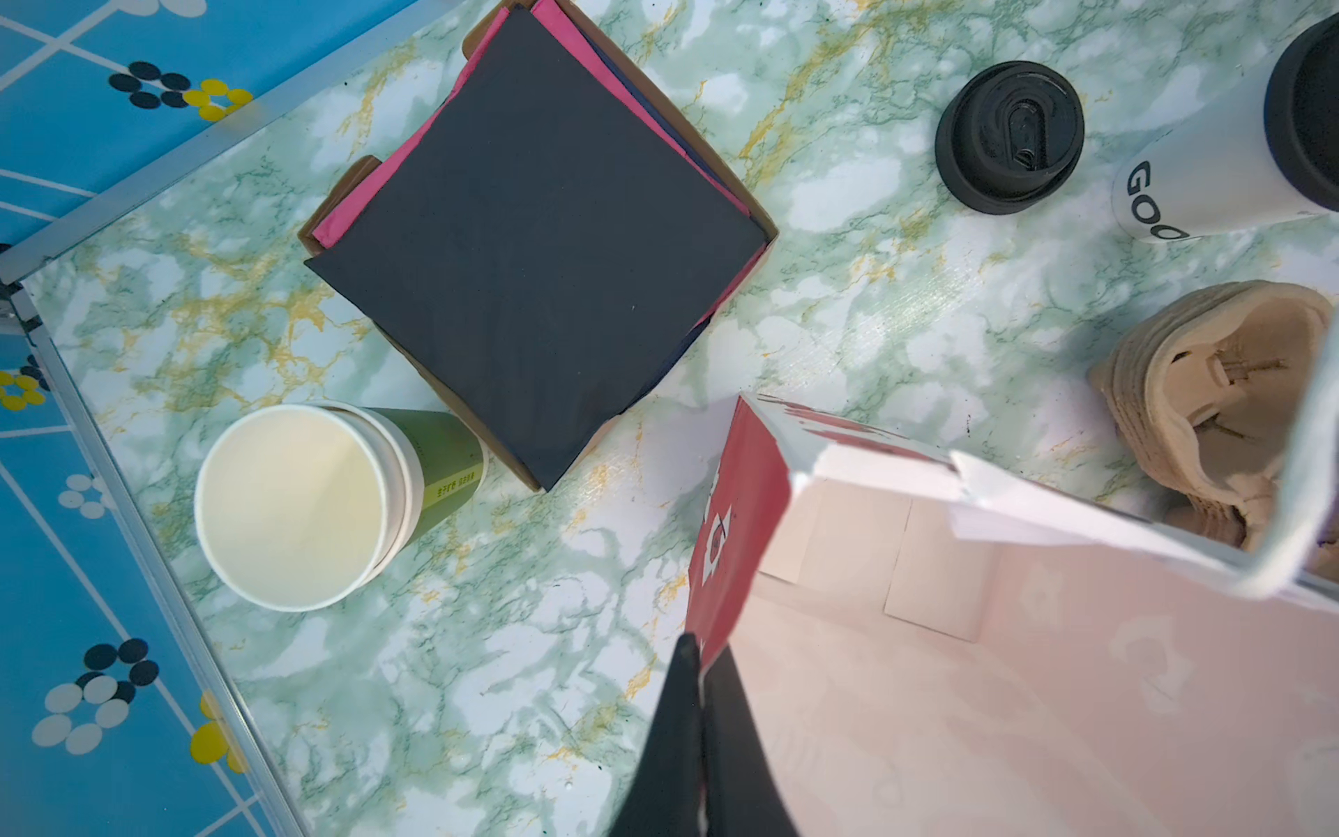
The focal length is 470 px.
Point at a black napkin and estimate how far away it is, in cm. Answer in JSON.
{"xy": [535, 253], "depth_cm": 28.6}
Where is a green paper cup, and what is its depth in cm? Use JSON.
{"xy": [434, 464], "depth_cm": 26.0}
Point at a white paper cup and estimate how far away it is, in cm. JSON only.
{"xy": [1194, 192], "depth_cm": 27.0}
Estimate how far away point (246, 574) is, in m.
0.22
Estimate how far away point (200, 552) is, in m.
0.34
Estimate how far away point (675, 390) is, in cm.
33.4
